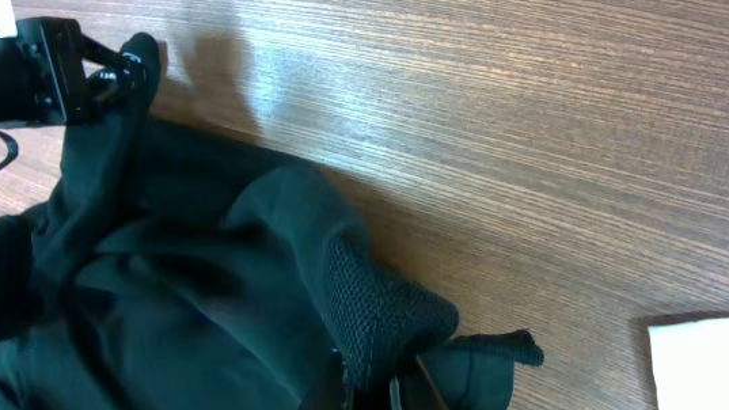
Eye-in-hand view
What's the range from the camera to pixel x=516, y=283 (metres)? 0.259 m
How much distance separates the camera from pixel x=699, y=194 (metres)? 0.226 m
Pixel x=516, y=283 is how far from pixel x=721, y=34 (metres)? 0.174 m
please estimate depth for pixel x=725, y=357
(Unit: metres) 0.214 m
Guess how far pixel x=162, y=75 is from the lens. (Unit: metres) 0.377 m
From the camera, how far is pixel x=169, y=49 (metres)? 0.376 m
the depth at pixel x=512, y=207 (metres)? 0.262 m
